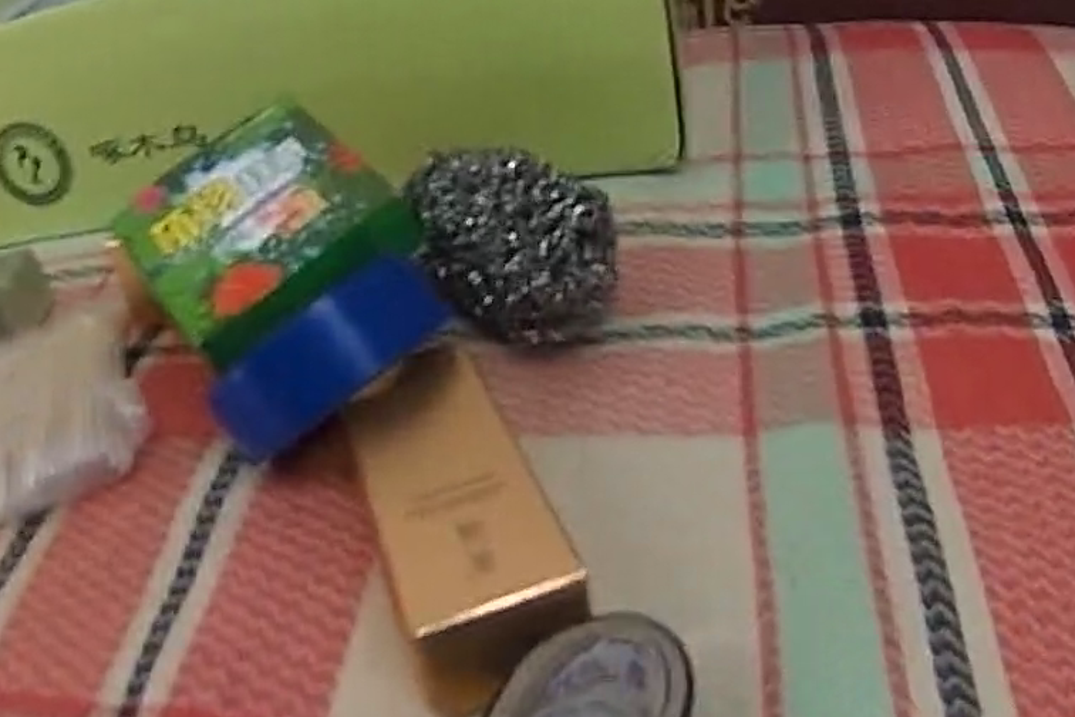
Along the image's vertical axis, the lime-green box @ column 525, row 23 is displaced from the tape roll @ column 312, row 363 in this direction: up.
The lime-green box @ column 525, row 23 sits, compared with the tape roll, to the right in the photo.
